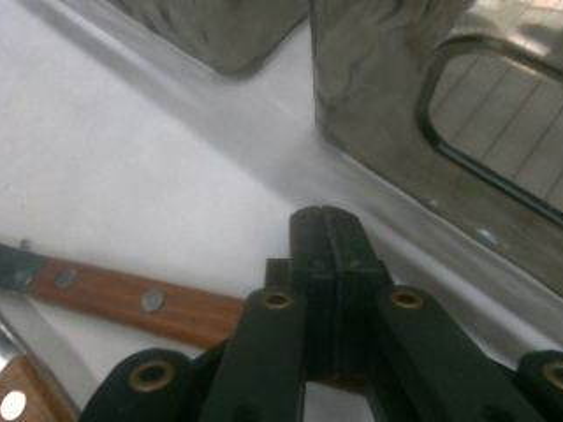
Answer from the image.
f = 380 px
The spot at pixel column 482, row 261 is how far from the camera? 107 millimetres.
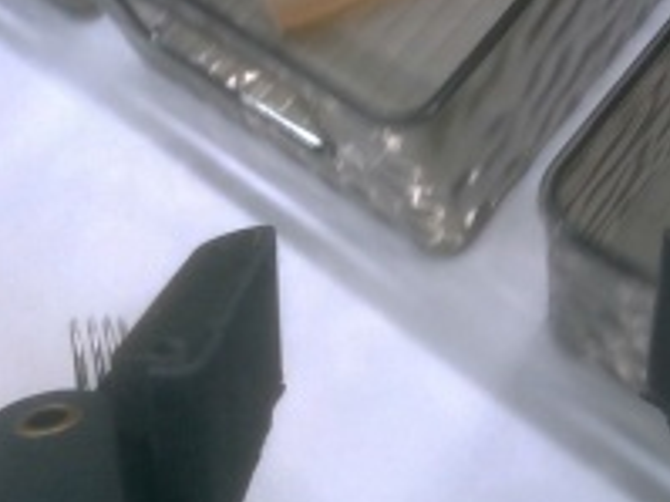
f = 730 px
The spot at pixel column 28, row 436 is how far from the camera? 67 millimetres.
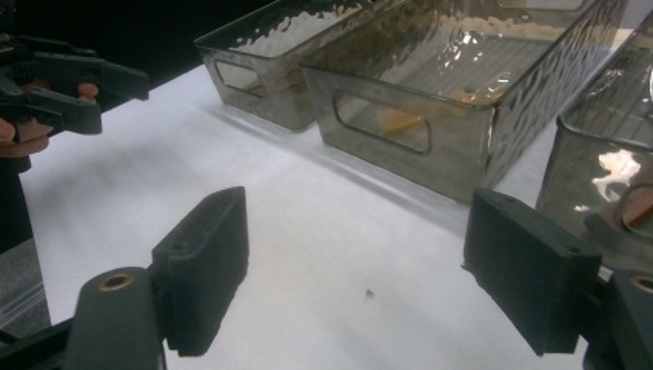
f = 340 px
The spot at pixel column 602, row 329 is how far from the camera? 61 millimetres.
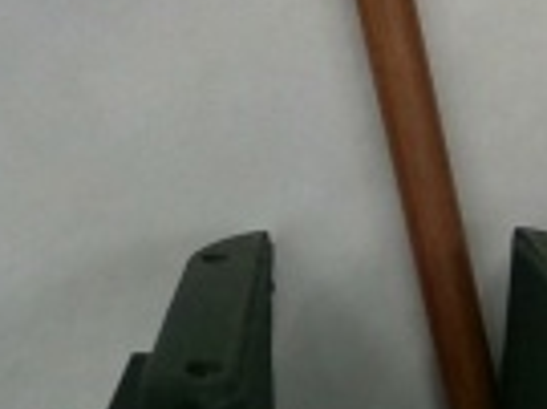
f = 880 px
The spot at pixel column 10, row 309 is how far from the camera? 111 millimetres.
